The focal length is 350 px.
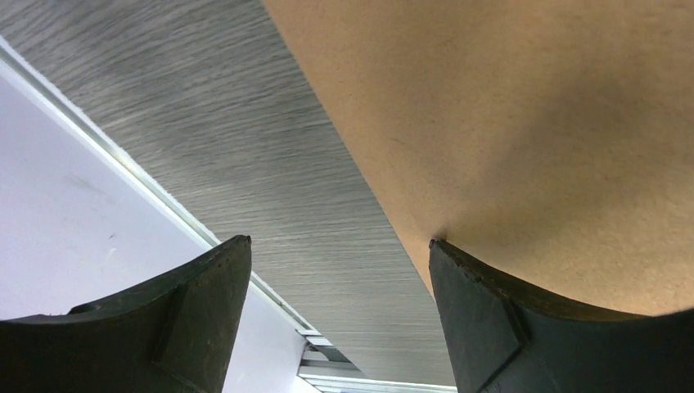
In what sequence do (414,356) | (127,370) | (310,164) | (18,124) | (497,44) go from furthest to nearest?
(414,356)
(18,124)
(310,164)
(497,44)
(127,370)

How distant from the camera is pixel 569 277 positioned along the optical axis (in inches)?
6.17

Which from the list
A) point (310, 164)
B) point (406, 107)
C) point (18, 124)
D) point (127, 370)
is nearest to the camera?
point (127, 370)

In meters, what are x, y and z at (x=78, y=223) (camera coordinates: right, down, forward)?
(-0.174, 0.016, 0.227)

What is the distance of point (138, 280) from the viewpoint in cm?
25.9

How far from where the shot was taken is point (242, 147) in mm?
148

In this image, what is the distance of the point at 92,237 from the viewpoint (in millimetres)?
234

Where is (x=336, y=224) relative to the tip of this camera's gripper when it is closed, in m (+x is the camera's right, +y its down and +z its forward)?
(-0.003, -0.005, 0.028)

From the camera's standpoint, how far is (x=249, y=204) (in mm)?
178

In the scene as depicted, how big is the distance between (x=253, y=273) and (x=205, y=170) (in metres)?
0.096

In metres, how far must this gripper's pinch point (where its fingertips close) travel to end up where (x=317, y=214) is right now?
0.029

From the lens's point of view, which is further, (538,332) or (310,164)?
(310,164)

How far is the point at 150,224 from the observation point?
0.893 feet

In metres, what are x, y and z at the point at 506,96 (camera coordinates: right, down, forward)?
(0.048, -0.031, 0.106)

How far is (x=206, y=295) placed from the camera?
10.0 cm

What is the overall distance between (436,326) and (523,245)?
124 mm

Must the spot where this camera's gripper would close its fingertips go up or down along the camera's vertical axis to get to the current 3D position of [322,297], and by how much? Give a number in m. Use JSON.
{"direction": "down", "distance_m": 0.051}

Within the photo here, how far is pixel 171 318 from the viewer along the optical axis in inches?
3.17

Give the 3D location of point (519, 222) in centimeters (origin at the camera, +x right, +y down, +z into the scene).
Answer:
(6.9, 0.9, 14.1)

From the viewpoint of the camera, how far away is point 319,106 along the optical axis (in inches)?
4.90

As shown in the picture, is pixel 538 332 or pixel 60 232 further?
pixel 60 232

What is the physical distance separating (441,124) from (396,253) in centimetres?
8.8

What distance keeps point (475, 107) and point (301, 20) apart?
59mm

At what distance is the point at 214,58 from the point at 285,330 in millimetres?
355

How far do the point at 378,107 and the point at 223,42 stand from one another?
0.054 meters

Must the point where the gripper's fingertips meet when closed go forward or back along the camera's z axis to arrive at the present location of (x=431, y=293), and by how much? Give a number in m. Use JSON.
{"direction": "forward", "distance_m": 0.064}

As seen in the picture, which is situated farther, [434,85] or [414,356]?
[414,356]
